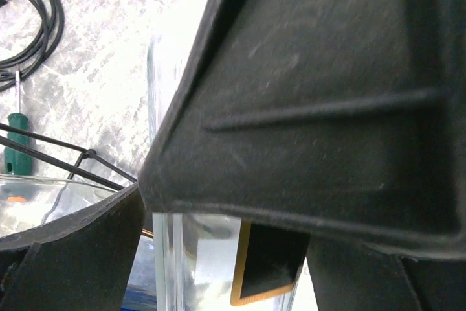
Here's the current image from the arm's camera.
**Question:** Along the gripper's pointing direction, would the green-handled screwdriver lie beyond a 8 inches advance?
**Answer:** no

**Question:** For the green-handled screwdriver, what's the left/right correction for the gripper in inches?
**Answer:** 10.1 left

